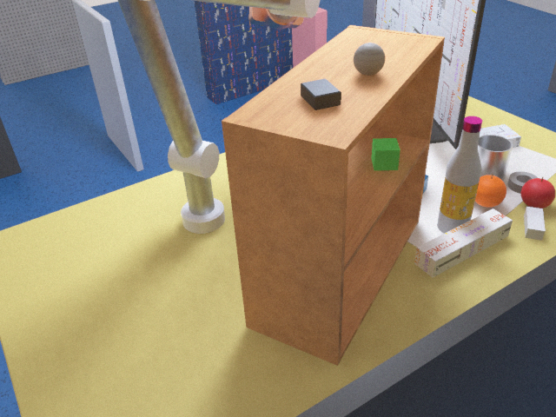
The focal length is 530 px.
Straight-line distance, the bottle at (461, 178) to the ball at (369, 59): 34.6 centimeters.
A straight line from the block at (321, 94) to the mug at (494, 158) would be 62.1 centimeters long.
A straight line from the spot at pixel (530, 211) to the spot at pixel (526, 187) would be 5.5 centimeters long.
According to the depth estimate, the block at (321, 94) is 64.1 centimeters from the camera.
